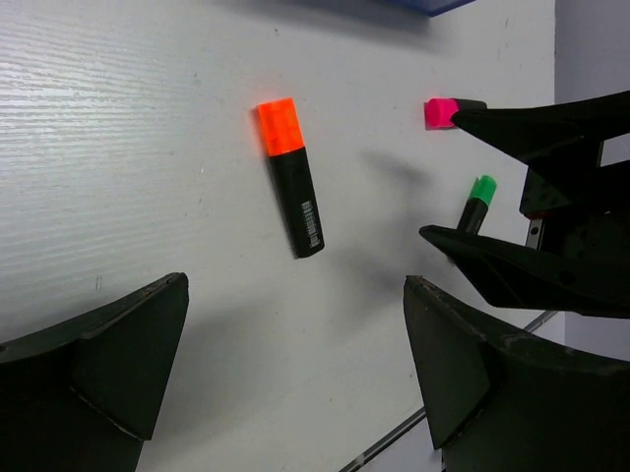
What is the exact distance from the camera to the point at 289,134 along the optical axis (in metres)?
0.24

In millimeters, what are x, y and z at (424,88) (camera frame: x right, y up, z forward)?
(110, 143, 361)

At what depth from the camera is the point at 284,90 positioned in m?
0.26

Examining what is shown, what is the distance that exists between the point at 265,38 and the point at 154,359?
210 mm

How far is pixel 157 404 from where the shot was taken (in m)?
0.12

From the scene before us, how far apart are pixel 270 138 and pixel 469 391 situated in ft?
0.63

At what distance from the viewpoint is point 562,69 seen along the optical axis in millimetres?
599

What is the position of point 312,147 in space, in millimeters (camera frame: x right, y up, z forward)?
(4, 67, 278)

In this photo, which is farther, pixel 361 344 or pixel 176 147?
pixel 361 344

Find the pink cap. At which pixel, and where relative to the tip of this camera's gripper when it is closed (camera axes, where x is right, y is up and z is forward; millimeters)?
(440, 112), offset (128, 134, 205)

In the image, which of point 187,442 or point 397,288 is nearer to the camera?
point 187,442

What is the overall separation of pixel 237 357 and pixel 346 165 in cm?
16.2

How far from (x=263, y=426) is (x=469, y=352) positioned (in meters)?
0.22

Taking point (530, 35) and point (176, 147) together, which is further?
point (530, 35)

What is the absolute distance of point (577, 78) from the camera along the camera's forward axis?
0.59m

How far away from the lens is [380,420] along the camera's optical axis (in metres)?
0.35

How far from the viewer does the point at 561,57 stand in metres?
0.60

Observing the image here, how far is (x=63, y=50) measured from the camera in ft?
0.58
